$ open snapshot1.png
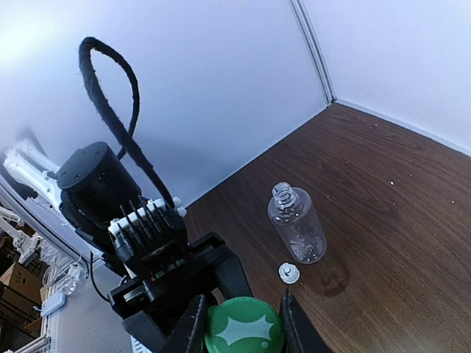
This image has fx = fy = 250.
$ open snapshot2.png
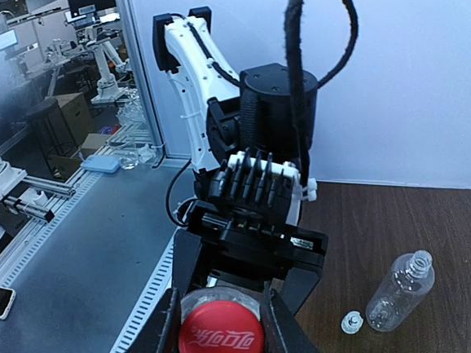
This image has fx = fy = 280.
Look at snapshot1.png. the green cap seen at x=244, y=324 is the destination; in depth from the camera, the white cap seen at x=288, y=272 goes closer
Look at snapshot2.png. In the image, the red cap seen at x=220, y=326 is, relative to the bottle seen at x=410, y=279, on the left.
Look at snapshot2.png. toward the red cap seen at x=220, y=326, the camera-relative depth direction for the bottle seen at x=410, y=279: closer
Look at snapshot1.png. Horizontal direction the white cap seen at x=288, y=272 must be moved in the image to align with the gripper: left.
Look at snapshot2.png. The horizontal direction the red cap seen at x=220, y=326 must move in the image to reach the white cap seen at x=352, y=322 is right.
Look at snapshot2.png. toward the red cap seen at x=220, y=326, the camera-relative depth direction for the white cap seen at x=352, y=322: closer
